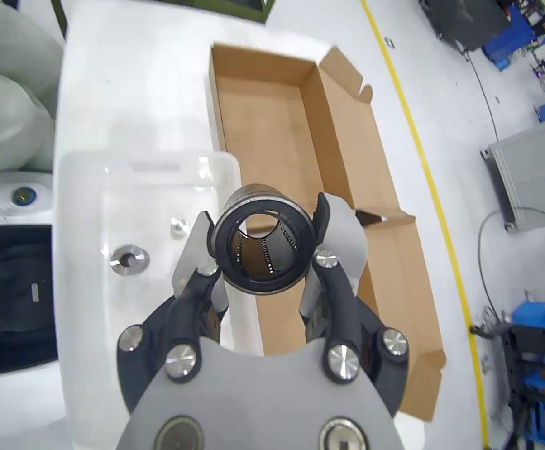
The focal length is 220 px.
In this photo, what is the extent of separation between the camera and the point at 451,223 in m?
1.638

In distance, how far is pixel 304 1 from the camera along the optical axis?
1422mm

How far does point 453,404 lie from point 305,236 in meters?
2.054

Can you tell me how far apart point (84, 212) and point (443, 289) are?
191.2 cm

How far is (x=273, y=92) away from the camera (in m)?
0.449

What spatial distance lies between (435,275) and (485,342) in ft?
2.555

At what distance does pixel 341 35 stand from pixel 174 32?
5.586ft

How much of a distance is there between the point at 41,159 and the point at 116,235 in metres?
0.378

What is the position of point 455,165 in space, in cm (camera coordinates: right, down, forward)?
(165.3, -53.4, 185.4)

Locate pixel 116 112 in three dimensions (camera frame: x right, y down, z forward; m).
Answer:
(-0.256, -0.182, 0.332)

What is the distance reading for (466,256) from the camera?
1.657 metres

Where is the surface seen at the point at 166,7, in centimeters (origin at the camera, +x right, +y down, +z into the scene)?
(-21.8, -44.7, 39.3)

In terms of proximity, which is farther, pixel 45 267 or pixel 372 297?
pixel 45 267

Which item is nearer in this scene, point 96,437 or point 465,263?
point 96,437

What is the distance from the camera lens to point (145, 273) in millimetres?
315

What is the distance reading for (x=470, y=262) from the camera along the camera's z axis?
65.90 inches

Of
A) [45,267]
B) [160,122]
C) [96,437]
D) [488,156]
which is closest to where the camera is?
[96,437]

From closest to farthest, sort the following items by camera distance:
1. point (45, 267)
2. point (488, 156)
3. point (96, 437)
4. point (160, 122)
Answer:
1. point (96, 437)
2. point (160, 122)
3. point (45, 267)
4. point (488, 156)

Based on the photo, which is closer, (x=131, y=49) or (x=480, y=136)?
(x=131, y=49)

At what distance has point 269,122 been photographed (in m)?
0.433

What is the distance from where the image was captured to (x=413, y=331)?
1.650ft

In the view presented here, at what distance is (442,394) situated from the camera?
4.273 feet

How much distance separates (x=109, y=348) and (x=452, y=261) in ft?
6.597
